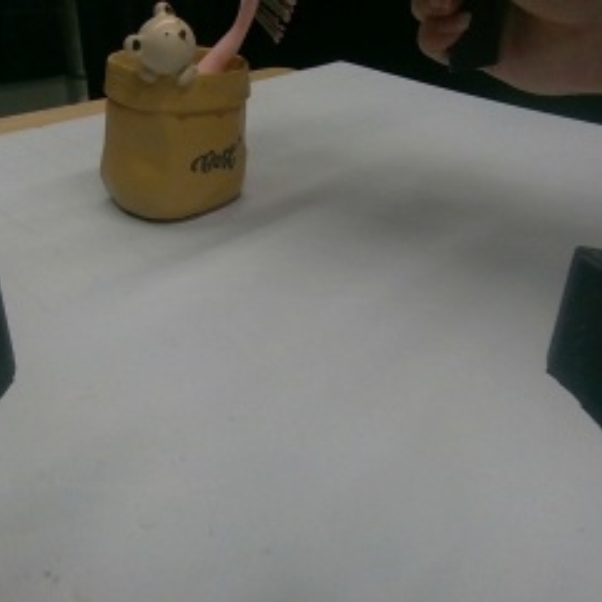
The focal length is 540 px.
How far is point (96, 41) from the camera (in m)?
1.646
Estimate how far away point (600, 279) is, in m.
0.075
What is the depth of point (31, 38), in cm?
155.1
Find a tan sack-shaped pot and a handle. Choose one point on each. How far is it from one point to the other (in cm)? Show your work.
Tan sack-shaped pot: pixel (174, 151), depth ≈ 27.5 cm
Handle: pixel (477, 48), depth ≈ 26.4 cm
Difference across the image ≈ 15.7 cm
Depth difference = 27.5 - 26.4 = 1.1 cm
Distance = sqrt(difference across the image^2 + depth difference^2) = sqrt(15.7^2 + 1.1^2) = 15.7 cm
